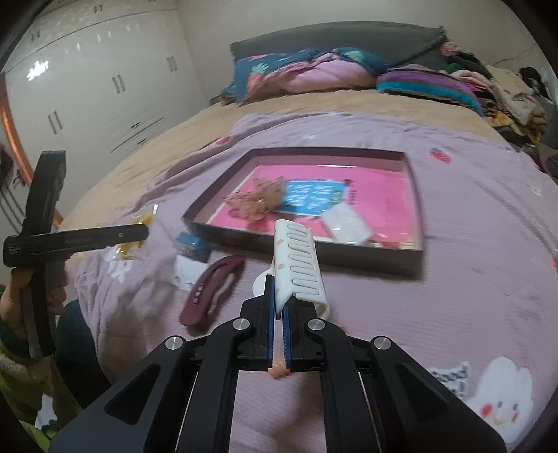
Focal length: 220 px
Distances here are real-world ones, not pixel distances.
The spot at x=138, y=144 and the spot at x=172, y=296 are 2.330m apart.
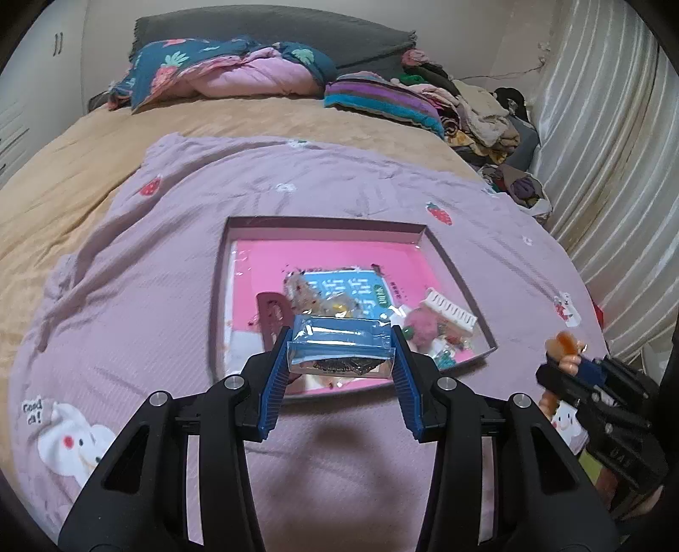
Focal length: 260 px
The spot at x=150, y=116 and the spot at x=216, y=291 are 0.995m apart.
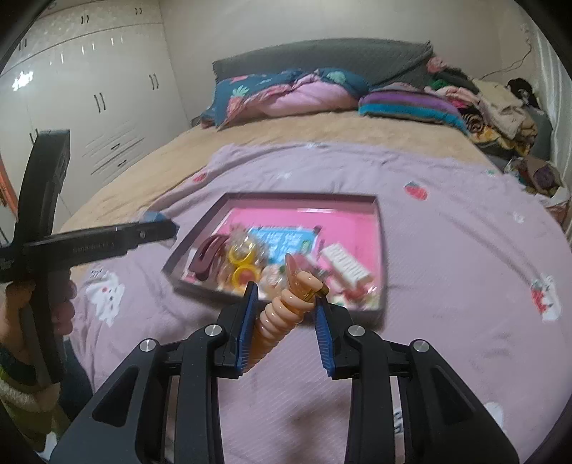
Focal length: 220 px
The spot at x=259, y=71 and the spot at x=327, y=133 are 1.542m apart.
